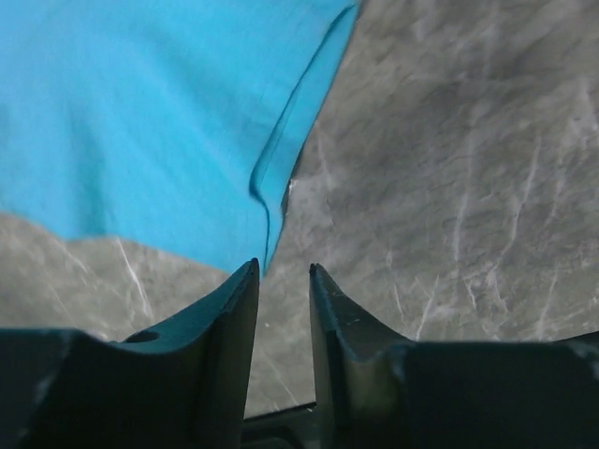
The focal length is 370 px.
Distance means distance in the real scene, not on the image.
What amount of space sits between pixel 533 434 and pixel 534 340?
0.827 ft

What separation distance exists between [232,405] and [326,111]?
0.13 m

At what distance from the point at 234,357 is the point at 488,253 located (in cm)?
15.2

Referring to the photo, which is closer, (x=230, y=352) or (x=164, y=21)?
(x=230, y=352)

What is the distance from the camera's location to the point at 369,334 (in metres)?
0.08

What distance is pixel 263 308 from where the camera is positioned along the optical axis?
0.778 feet

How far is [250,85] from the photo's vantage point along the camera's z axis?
0.559ft

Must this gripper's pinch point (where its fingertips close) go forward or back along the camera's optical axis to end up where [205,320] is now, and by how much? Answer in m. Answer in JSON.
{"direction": "back", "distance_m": 0.062}

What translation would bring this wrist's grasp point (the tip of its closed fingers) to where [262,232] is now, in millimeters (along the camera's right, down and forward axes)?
(-14, -14, 60)

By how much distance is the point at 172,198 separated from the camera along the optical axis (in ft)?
0.68

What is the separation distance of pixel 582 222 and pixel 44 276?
0.33m

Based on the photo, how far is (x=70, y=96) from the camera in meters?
0.18

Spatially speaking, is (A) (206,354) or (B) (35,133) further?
(B) (35,133)

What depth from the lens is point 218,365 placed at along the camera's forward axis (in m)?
0.09

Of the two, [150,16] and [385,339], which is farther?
[150,16]

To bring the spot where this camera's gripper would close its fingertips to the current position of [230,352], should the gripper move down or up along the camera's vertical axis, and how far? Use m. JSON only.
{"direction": "down", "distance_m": 0.020}

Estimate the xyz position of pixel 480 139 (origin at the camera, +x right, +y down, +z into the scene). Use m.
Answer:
(0.086, -0.041, 0.172)

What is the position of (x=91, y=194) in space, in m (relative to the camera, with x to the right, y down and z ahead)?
(-0.119, -0.019, 0.209)

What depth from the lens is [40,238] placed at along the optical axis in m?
0.23

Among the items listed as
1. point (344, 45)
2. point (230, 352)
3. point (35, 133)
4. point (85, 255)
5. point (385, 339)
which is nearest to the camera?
point (385, 339)

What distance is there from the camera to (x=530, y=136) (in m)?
0.17

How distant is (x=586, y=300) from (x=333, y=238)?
149 mm

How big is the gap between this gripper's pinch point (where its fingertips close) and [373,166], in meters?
0.07

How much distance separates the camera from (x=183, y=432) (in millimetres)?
69

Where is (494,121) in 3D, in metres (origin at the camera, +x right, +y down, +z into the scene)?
(0.090, -0.049, 0.167)

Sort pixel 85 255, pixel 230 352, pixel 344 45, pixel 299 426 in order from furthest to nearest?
pixel 299 426 > pixel 85 255 > pixel 344 45 > pixel 230 352

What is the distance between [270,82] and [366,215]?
0.08 metres
